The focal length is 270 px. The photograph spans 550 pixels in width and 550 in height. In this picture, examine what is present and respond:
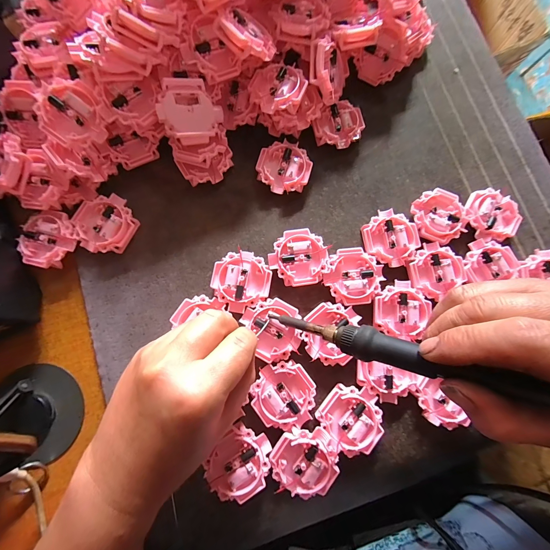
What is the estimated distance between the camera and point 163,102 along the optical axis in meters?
0.228

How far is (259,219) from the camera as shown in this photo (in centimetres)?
26.7

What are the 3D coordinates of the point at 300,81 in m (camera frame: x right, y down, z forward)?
(0.024, -0.181, 0.250)

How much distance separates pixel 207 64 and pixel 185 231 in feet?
0.482

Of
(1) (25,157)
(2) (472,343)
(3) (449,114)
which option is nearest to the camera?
(2) (472,343)

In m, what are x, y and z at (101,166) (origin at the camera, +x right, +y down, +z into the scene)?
(-0.160, -0.100, 0.247)

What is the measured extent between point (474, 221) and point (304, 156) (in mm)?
180

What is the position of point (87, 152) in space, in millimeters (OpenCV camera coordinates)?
(-172, -113, 246)

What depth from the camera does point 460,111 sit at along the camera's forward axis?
301 mm

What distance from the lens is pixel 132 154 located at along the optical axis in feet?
0.839

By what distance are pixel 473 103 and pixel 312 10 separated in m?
0.204

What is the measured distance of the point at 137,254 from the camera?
0.256m

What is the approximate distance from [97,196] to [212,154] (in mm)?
117

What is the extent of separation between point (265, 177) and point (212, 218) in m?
0.066

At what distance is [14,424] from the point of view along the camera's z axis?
0.737ft

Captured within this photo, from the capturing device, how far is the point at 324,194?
0.274 metres

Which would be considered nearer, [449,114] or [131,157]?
[131,157]

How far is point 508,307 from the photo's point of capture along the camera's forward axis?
13.0cm

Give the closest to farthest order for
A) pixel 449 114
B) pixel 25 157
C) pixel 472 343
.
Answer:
pixel 472 343 < pixel 25 157 < pixel 449 114

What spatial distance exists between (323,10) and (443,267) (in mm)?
264

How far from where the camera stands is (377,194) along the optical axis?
0.278m

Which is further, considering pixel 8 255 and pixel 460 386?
pixel 8 255

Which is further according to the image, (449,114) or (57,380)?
(449,114)
